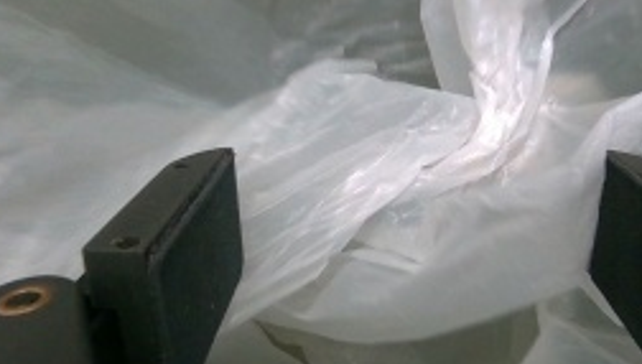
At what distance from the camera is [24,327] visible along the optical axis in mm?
67

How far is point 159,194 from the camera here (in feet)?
0.289

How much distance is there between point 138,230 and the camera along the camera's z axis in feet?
0.255

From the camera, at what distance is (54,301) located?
7.2 cm

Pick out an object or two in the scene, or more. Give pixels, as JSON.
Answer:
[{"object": "plastic bag", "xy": [482, 128]}]

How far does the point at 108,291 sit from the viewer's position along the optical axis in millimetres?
74
